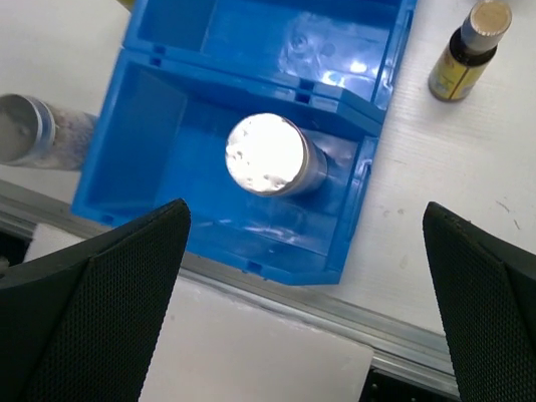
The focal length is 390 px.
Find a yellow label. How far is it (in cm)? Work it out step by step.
Location: (452, 80)
Edges: (437, 64), (473, 86)
Span in the image = sqrt((473 - 437)^2 + (86 - 64)^2) = 42 px
Physical span: about 4.0 cm
Depth = focal length * physical span / span in the image = 390 * 4.0 / 42 = 37.1 cm
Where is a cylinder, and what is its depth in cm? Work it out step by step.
Location: (273, 160)
Edges: (276, 115), (276, 195)
Span in the image = 195 - 115 = 80 px
Physical span: about 5.6 cm
Depth = focal length * physical span / span in the image = 390 * 5.6 / 80 = 27.3 cm
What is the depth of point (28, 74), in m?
0.482
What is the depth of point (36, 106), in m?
0.310
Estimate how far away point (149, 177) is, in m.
0.418
